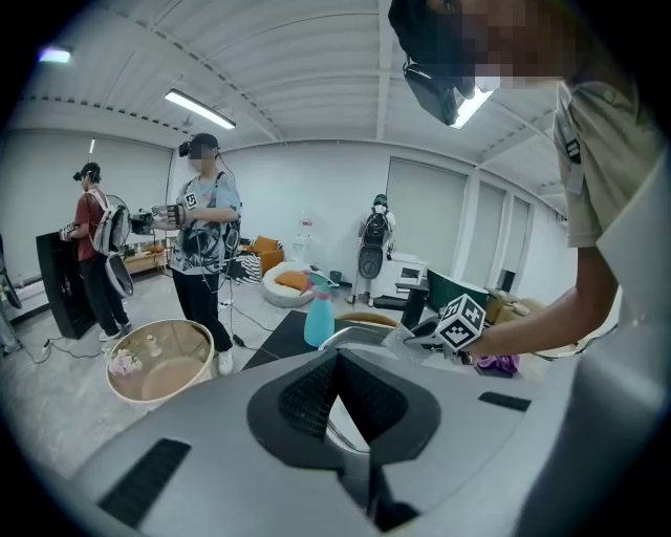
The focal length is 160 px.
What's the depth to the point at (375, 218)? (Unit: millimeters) 2024mm
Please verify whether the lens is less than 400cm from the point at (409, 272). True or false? true
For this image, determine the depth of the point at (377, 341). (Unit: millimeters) 464mm
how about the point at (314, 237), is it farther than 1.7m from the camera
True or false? true
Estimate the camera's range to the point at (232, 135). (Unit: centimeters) 240.0cm
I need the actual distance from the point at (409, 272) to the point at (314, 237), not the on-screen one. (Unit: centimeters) 176.5cm
